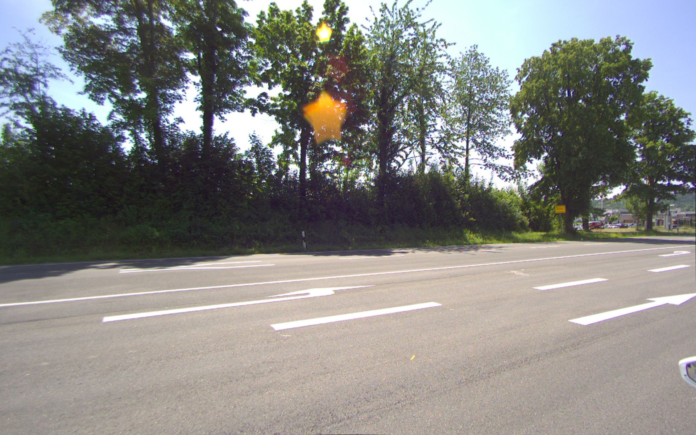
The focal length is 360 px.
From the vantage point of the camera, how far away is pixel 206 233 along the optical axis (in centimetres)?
1730

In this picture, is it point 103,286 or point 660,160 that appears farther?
point 660,160

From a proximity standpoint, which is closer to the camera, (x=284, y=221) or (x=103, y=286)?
(x=103, y=286)

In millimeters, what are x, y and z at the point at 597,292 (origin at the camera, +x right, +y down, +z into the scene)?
(5093, 1439, 7353)

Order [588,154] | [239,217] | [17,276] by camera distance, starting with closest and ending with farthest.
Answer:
[17,276]
[239,217]
[588,154]

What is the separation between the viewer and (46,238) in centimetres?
1401

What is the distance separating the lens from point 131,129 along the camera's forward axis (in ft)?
60.0

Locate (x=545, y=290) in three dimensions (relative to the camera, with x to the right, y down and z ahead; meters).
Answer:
(4.10, 1.43, 7.54)

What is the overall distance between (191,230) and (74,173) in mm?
5343

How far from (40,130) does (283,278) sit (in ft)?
48.9

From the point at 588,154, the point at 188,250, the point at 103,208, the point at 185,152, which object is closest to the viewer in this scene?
the point at 188,250

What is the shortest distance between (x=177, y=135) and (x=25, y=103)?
241 inches

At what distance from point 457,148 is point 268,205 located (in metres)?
14.8

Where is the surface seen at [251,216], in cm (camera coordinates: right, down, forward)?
(-542, -19, 1941)

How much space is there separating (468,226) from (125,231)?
2414 centimetres

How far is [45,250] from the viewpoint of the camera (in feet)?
44.8

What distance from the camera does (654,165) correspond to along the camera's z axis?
44.4 meters

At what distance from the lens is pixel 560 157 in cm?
3183

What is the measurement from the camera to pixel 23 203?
14447 millimetres

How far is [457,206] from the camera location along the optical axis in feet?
96.7

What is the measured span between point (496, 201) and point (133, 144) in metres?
30.5

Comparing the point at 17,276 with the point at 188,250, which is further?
the point at 188,250

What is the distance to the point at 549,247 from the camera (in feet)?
56.5
